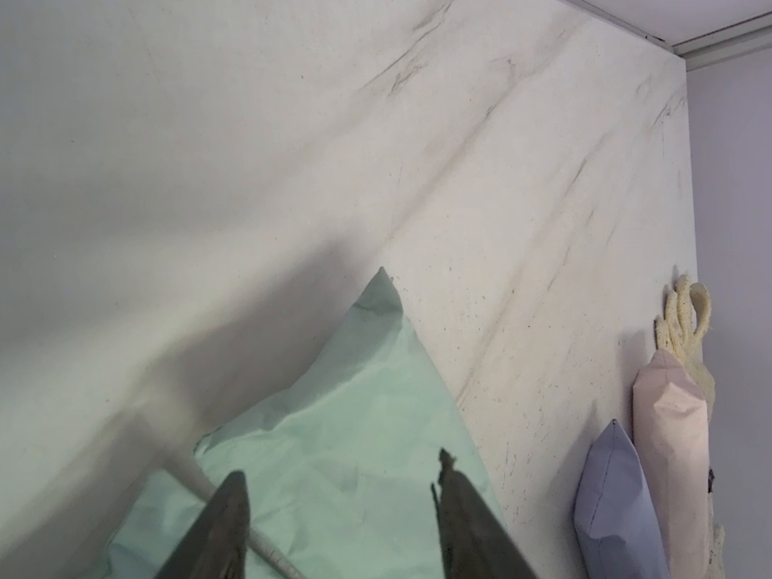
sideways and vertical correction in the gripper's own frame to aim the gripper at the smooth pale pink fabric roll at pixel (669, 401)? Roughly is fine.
0.25 meters to the right and 0.16 meters down
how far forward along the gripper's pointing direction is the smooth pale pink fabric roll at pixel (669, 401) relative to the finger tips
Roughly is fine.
0.19 meters
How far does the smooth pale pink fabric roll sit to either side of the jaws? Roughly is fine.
0.25 meters to the right
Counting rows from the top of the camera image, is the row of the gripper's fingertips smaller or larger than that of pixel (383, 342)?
larger
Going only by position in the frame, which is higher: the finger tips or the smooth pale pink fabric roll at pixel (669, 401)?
the smooth pale pink fabric roll at pixel (669, 401)
